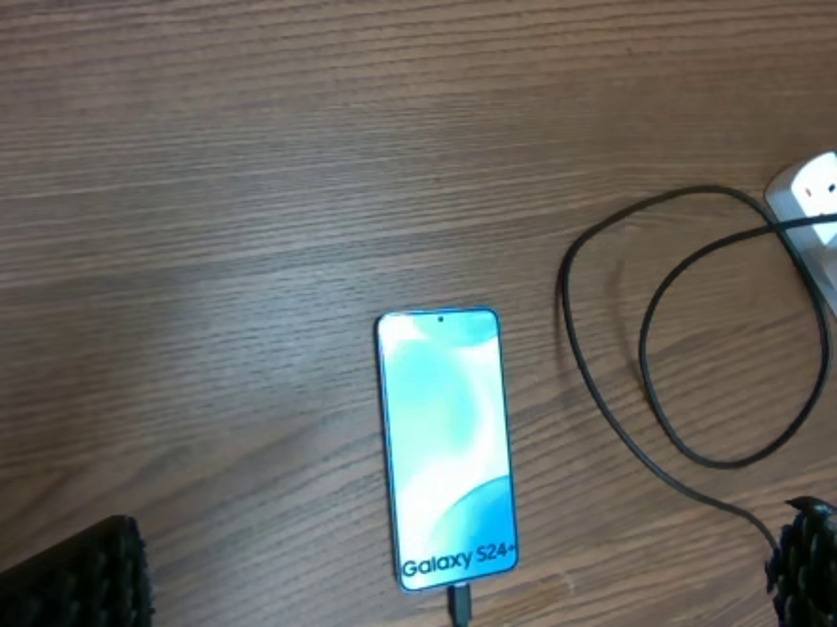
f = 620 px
> fingertips to the phone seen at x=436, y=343, forward component along the gripper's axis only, in cm?
24.8 cm
> how much left or right till im lined up with the phone
I need it in cm.
left by 0.5 cm
